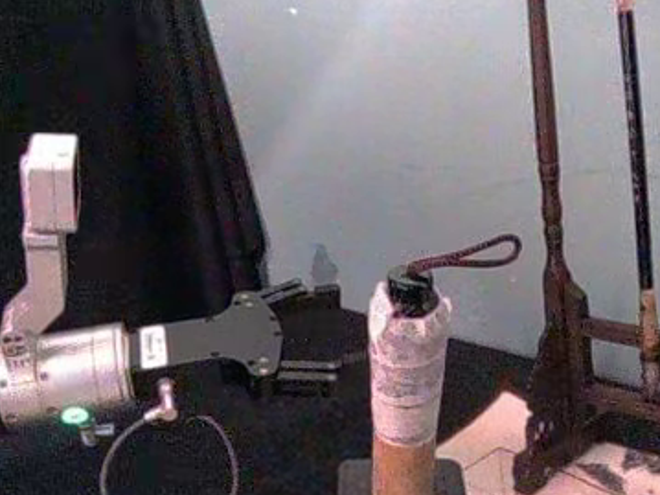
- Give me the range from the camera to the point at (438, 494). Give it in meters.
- About 0.145 m.
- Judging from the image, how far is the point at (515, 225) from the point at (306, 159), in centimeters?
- Approximately 34.8 cm.
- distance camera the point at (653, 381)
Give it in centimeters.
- It's roughly 41.6 cm from the lens.
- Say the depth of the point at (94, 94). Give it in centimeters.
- The camera is 100.4 cm from the point at (94, 94).
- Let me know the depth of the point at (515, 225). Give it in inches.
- Roughly 26.1 in from the viewpoint.
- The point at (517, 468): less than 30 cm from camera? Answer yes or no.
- no
